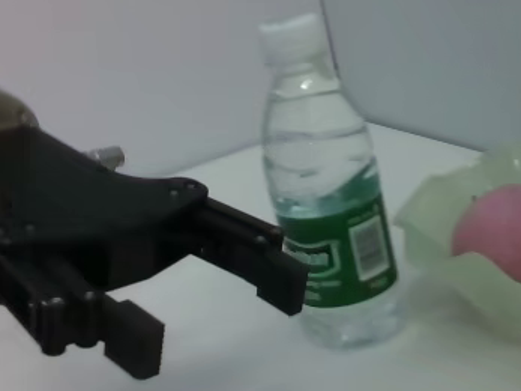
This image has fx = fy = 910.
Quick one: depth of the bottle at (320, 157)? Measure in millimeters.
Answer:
approximately 459 mm
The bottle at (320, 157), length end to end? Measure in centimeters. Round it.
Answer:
approximately 18 cm
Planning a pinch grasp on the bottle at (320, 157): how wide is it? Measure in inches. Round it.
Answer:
approximately 2 in
